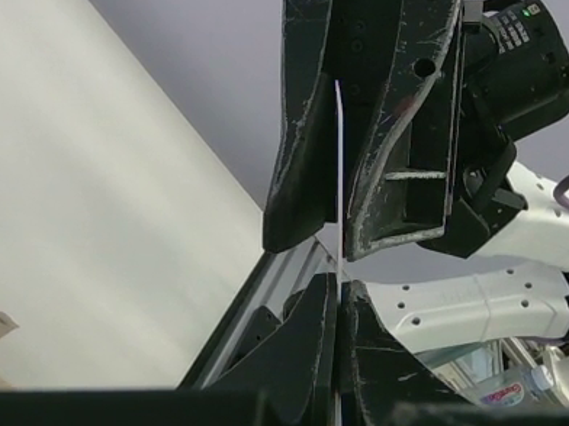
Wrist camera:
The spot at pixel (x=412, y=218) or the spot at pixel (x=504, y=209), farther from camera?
The spot at pixel (x=504, y=209).
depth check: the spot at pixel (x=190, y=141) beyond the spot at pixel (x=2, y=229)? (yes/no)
Yes.
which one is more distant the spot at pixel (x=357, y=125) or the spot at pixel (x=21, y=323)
The spot at pixel (x=21, y=323).
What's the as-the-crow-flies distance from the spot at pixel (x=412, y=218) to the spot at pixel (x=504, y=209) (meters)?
0.164 m.
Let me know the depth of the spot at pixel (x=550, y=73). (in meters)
0.277 m.
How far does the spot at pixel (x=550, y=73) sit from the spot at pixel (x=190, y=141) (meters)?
0.526 m.
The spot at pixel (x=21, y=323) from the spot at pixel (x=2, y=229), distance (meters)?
0.080 m.
